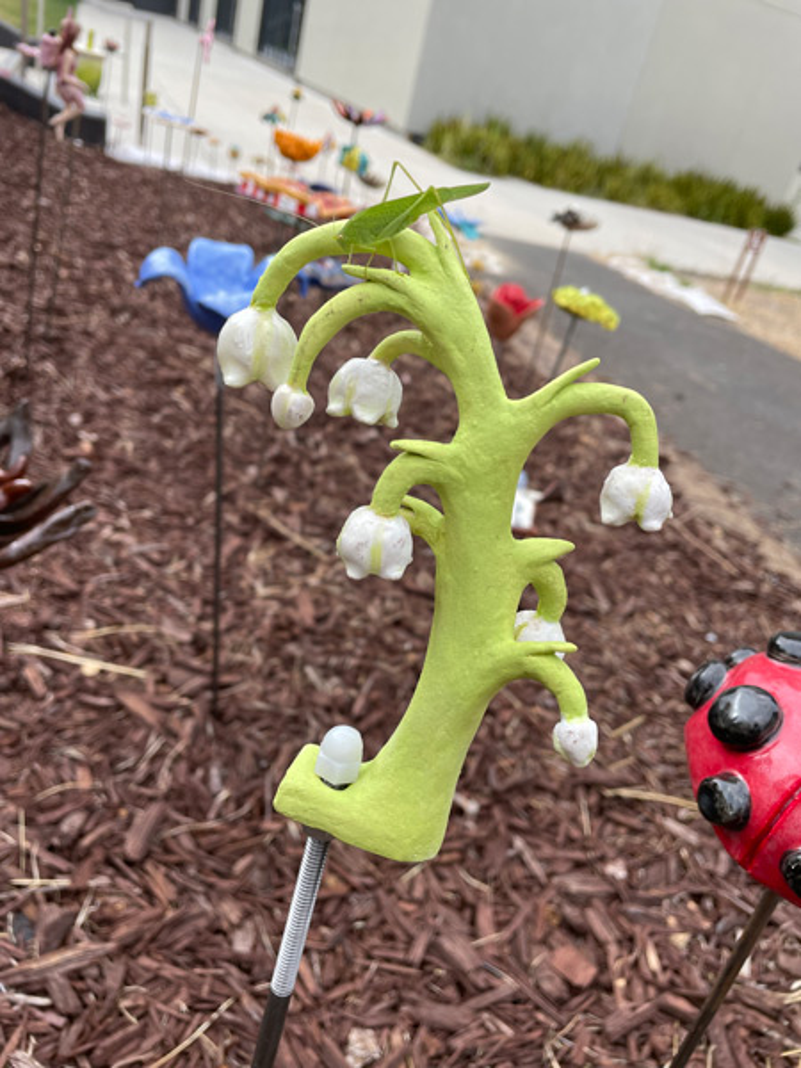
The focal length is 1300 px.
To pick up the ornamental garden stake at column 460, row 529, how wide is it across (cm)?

11.2

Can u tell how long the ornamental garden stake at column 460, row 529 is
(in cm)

22.7

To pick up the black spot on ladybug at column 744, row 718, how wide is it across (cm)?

2.4

